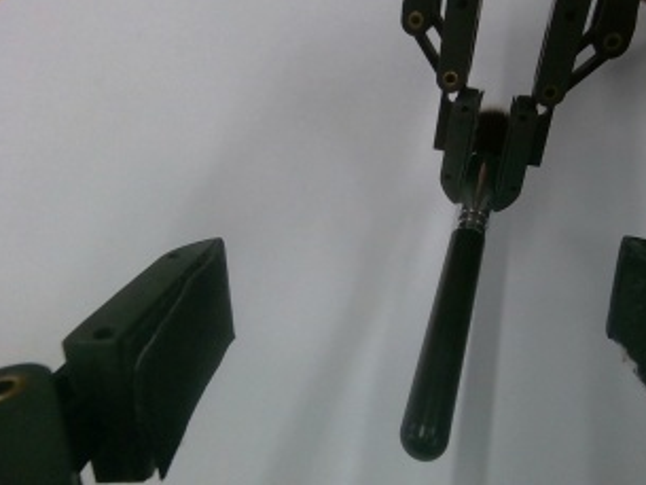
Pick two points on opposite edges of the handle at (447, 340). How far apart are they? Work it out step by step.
Actual size: about 1.1 cm
Edge pixels: (424, 336), (465, 344)
Apparent size = sqrt((465 - 424)^2 + (344 - 336)^2) = 42 px
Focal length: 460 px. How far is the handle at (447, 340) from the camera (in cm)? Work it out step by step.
Depth = focal length * actual size / apparent size = 460 * 1.1 / 42 = 12.0 cm
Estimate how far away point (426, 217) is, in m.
0.239
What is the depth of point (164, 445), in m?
0.068
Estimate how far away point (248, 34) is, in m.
0.328
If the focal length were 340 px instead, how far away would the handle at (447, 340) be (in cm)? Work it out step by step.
Depth = focal length * actual size / apparent size = 340 * 1.1 / 42 = 8.9 cm
